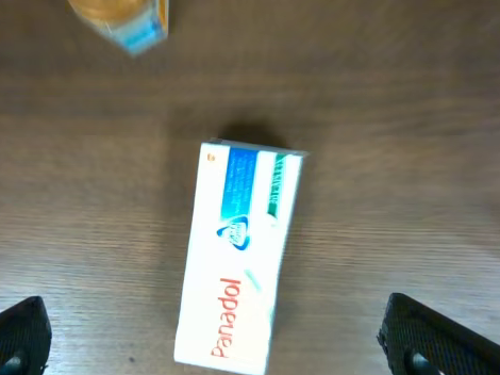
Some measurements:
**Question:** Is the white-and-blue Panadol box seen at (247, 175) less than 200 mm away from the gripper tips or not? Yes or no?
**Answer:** Yes.

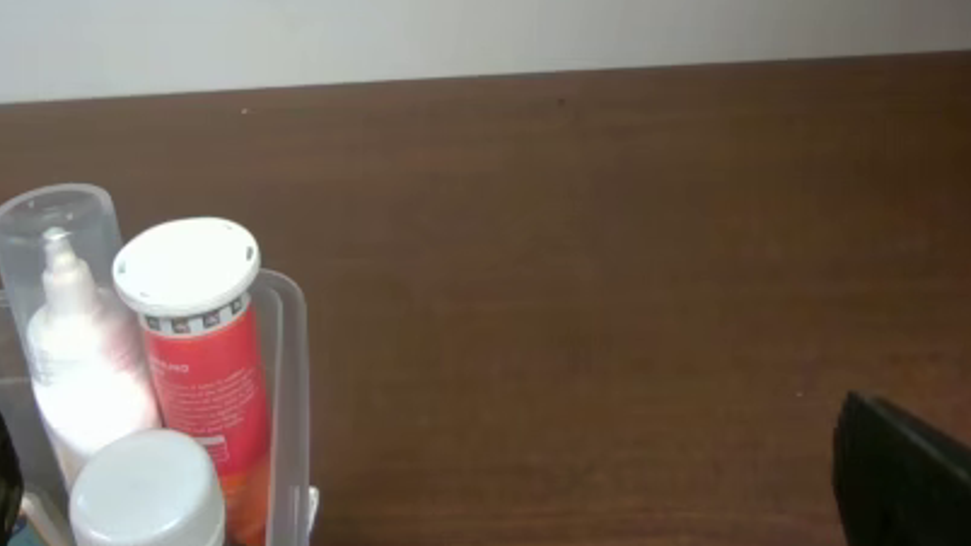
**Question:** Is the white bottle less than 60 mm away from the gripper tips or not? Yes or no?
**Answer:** No.

